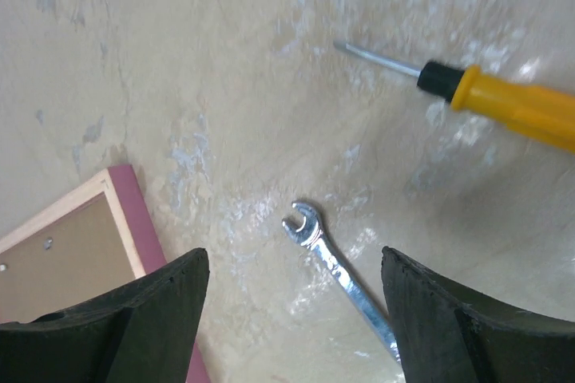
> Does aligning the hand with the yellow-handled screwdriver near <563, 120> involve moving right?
yep
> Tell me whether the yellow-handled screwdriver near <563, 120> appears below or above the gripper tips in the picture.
above
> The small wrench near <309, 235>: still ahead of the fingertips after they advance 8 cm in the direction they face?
nope
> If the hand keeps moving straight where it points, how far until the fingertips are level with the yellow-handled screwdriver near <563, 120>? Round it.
0.02 m
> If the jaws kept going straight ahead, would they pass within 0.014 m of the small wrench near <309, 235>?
nope
